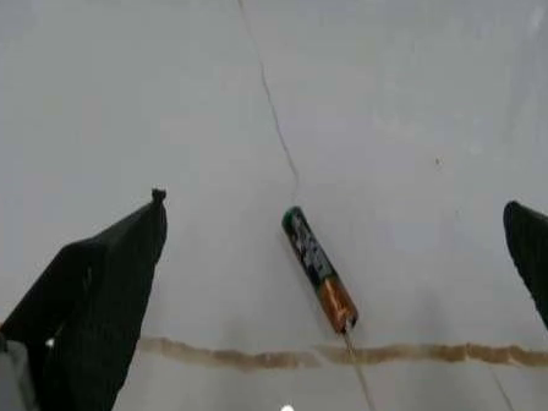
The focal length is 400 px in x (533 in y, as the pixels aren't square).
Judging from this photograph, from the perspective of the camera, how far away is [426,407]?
0.130m

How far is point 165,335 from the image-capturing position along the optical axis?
0.498 ft

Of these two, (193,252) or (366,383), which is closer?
(366,383)

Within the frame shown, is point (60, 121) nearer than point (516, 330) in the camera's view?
No

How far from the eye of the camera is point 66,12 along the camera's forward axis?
277 mm

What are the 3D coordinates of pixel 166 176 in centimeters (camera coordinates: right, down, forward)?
(-5.1, -1.0, 19.3)

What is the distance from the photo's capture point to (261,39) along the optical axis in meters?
0.245

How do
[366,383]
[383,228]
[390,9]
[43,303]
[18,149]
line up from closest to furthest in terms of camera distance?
[43,303] → [366,383] → [383,228] → [18,149] → [390,9]

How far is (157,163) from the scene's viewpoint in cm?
19.8

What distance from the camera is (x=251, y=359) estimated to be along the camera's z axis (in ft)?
0.474

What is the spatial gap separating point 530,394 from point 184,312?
0.414ft

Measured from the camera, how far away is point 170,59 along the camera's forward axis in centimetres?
24.1

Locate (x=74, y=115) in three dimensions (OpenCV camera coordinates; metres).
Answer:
(-0.109, -0.037, 0.222)

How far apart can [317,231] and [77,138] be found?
133 millimetres

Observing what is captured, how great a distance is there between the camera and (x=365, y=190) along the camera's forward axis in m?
0.180

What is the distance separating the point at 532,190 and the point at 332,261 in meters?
0.096

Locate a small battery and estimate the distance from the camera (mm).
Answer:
(318, 269), 154 mm

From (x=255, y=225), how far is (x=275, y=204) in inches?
0.49
